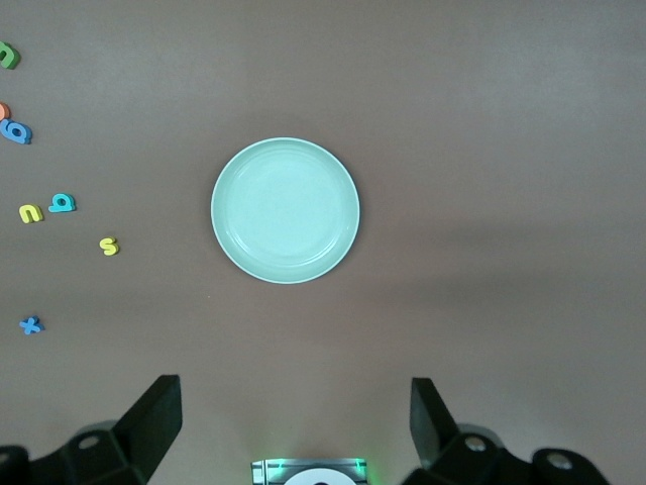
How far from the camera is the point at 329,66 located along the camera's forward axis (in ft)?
1.637

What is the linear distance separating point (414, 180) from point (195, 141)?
301 mm

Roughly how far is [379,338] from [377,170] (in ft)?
0.846

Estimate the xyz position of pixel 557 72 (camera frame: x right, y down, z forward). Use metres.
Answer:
(0.304, -0.225, 0.506)

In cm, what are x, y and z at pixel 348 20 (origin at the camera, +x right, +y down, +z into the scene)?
(2.9, -27.9, 48.6)

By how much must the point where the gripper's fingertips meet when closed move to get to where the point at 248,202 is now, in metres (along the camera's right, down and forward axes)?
(-0.094, -0.117, 0.372)

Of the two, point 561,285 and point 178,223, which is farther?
point 561,285

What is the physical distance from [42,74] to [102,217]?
193 millimetres

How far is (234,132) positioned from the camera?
51.9 cm

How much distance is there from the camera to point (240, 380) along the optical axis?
621 millimetres

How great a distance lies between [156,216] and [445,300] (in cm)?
43.9

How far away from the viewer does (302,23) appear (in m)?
0.485

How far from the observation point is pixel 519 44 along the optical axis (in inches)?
19.57

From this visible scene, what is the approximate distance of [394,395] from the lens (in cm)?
63.5

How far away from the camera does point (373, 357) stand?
0.614 metres

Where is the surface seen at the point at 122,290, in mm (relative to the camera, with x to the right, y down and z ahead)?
(-301, 69, 576)

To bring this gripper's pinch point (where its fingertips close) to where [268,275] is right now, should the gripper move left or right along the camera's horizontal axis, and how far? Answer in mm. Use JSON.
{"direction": "left", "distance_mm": 69}

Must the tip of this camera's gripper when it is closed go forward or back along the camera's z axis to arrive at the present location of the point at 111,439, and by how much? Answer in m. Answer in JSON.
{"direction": "back", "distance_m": 0.053}

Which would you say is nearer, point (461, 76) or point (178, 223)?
point (461, 76)

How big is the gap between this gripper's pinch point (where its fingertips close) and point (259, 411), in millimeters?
530

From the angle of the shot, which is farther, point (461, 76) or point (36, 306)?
point (36, 306)

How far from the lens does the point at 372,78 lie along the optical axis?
1.655ft

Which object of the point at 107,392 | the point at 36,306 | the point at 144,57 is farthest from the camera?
the point at 107,392

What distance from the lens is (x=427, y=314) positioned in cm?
59.6

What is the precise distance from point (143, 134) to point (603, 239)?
0.667m

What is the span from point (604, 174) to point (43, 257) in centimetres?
80.8

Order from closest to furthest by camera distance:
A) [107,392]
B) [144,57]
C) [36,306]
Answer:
[144,57] → [36,306] → [107,392]
